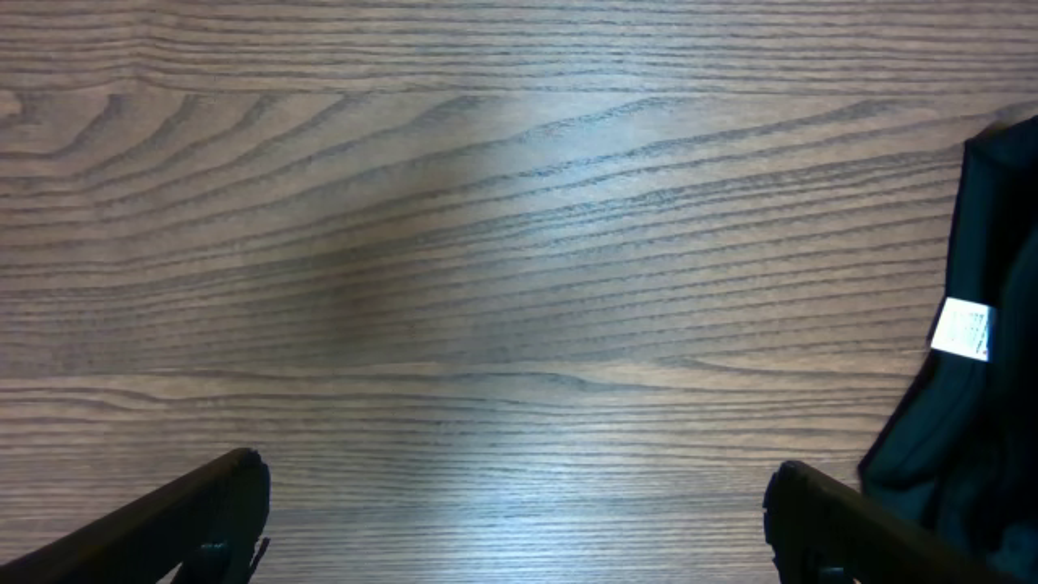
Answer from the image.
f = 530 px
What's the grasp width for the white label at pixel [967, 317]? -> 1.0 inches.
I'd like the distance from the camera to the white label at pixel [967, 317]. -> 10.1 inches.
